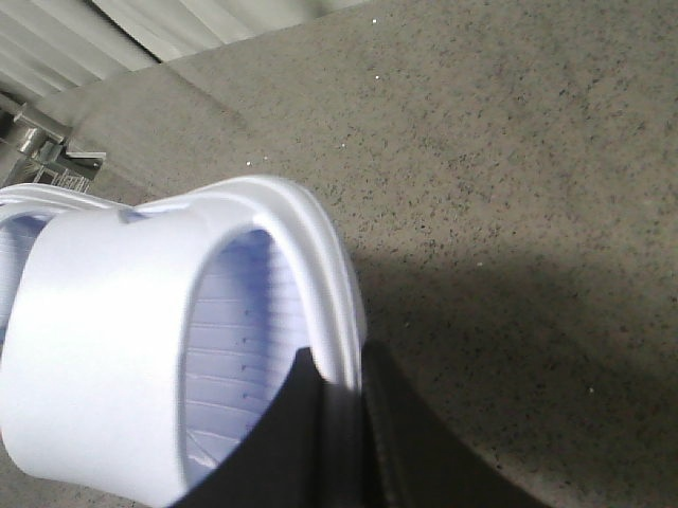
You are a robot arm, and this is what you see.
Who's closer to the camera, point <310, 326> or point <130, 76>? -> The closer one is point <310, 326>.
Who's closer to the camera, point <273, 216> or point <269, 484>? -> The closer one is point <269, 484>.
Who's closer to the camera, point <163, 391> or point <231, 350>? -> The closer one is point <163, 391>.
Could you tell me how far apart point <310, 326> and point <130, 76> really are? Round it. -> Around 101 centimeters, point to point.
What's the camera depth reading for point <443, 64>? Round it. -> 42 centimeters from the camera.
